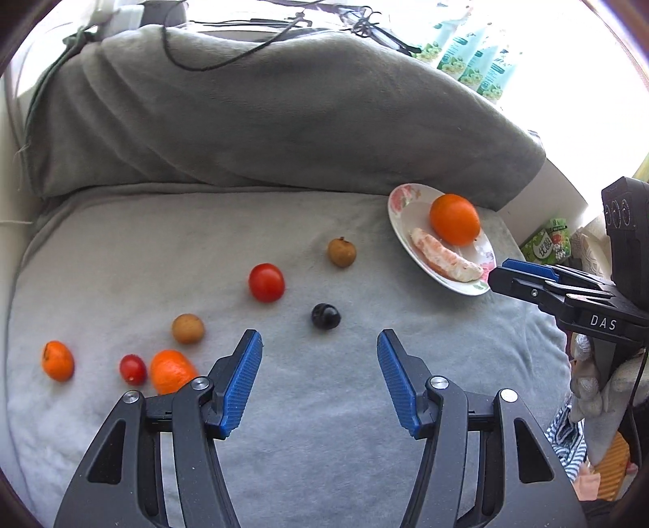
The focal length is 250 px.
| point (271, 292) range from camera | 0.20 m. |
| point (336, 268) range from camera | 0.26 m. |
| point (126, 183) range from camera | 0.23 m. |
